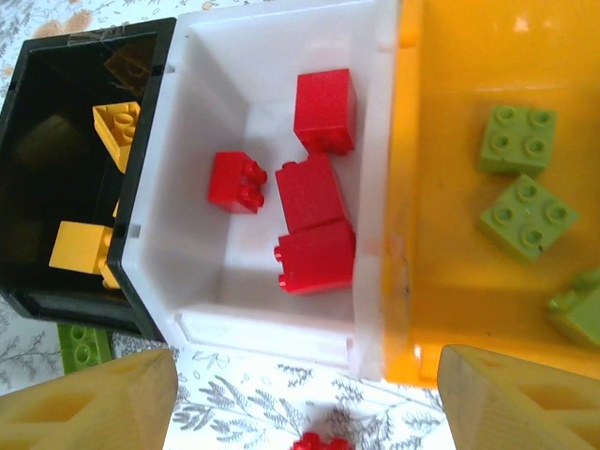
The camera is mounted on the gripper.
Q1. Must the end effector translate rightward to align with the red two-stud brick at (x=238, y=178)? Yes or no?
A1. No

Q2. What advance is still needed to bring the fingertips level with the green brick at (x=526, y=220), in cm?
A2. Approximately 8.9 cm

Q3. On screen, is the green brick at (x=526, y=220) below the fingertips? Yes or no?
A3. No

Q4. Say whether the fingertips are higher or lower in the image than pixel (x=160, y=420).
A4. Higher

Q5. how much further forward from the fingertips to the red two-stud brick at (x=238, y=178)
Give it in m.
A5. Approximately 0.140 m

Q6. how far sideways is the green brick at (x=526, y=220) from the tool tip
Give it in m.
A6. Right by 0.108 m

